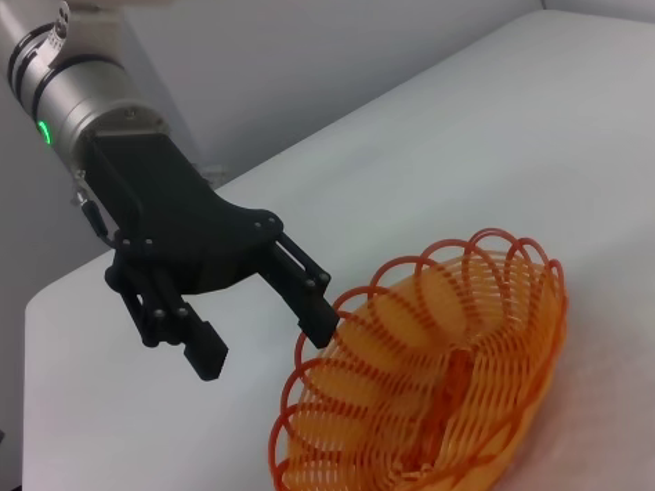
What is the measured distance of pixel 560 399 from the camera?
39.7cm

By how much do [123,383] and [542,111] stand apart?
38.5 centimetres

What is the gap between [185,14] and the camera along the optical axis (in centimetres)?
82.5

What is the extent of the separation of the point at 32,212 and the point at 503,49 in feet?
2.273

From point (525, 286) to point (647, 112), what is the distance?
0.769 feet

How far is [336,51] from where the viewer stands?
873 millimetres

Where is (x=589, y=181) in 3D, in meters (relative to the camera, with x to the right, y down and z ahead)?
(0.173, -0.042, 0.549)

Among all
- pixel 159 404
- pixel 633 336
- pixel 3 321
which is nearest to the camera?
pixel 633 336

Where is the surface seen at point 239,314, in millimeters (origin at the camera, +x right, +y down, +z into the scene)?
(-64, 50, 611)

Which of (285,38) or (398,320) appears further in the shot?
(285,38)

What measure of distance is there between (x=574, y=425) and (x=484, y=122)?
37.7cm

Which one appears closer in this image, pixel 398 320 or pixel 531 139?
pixel 398 320

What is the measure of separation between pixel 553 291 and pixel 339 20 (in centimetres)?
52.7

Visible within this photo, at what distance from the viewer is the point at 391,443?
0.419m

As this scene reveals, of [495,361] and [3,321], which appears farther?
[3,321]

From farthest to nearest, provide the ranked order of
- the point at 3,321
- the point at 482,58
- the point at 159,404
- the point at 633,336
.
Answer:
the point at 3,321 → the point at 482,58 → the point at 159,404 → the point at 633,336

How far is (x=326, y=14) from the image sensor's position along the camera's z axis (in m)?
0.854

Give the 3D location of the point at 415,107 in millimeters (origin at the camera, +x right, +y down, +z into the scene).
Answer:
(85, -134, 811)

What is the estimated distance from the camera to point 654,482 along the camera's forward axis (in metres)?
0.335

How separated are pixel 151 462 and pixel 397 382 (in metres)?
0.163

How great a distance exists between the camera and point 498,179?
60.9 cm

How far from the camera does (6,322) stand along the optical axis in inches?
49.66

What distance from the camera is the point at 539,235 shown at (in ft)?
1.714
